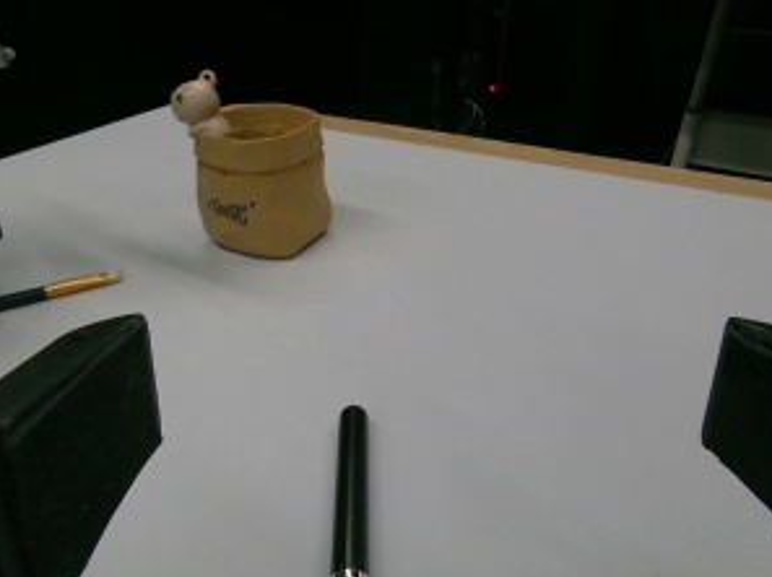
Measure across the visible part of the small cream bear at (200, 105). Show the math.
True span ~ 2.6 cm
Opposite edges: (175, 112), (220, 100)
Span in the image = sqrt((220 - 175)**2 + (112 - 100)**2) = 47 px
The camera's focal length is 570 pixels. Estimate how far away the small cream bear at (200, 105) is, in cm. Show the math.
Distance from the camera = focal length * true span / span in the image = 570 * 2.6 / 47 = 31.5 cm
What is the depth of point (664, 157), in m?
1.720
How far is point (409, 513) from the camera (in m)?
0.196
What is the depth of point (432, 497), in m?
0.201
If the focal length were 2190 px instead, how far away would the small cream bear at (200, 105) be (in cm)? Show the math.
Distance from the camera = focal length * true span / span in the image = 2190 * 2.6 / 47 = 121.1 cm
